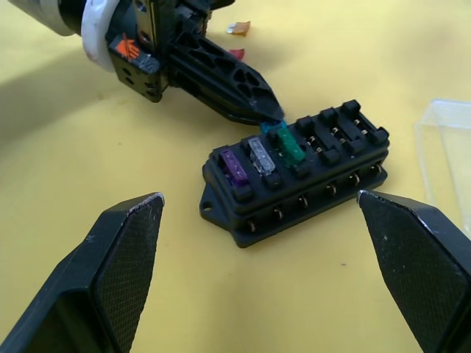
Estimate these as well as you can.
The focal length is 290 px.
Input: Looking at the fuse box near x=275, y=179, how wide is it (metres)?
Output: 0.050 m
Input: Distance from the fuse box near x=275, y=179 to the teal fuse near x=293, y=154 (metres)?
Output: 0.017 m
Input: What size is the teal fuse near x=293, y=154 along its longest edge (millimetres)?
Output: 19 mm
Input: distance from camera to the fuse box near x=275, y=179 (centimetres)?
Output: 13.7 cm
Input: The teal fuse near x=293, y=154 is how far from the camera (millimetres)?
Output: 143 mm
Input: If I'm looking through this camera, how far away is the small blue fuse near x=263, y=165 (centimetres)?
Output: 14.1 cm
